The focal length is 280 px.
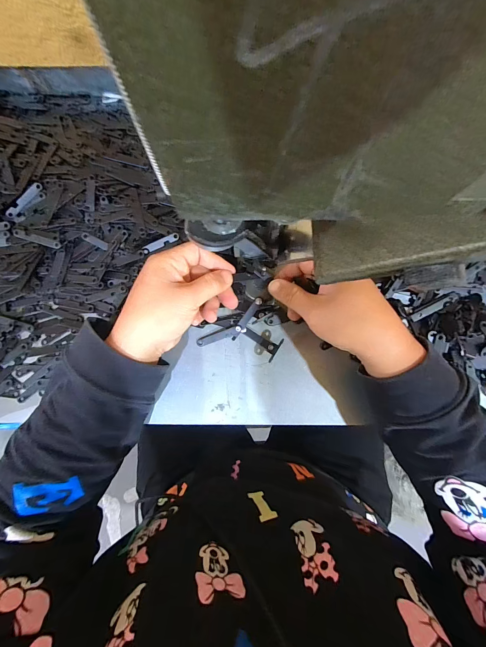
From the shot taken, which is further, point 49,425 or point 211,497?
point 211,497

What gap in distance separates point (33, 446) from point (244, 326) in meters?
0.214

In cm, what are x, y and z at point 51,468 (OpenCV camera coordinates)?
(-15.7, 11.8, 23.0)

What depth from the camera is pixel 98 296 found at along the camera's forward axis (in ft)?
1.016

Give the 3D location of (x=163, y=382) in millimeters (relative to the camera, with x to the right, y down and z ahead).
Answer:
(-87, 64, 308)

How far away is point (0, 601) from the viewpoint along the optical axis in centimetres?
19.4

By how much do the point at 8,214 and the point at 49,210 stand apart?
4.4cm

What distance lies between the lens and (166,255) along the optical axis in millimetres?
252

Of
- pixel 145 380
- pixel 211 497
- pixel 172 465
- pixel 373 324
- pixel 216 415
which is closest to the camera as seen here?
pixel 373 324

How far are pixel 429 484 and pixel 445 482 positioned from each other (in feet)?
0.055

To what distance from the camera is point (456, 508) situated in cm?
22.9

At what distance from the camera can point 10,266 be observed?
0.307m

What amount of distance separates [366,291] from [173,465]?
1.335 feet

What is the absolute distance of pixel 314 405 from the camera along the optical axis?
1.006ft

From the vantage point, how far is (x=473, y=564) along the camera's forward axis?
220mm

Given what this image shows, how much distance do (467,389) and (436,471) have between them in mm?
75

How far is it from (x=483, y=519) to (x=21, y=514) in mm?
364

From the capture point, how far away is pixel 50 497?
233 mm

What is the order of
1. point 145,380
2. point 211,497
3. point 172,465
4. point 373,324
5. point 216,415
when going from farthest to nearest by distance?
point 172,465 > point 211,497 > point 216,415 > point 145,380 > point 373,324

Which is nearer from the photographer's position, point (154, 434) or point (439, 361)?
point (439, 361)

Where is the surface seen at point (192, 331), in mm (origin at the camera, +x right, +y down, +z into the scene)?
(-56, 9, 313)

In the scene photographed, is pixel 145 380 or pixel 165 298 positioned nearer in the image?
pixel 165 298

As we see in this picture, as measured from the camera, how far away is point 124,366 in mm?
233
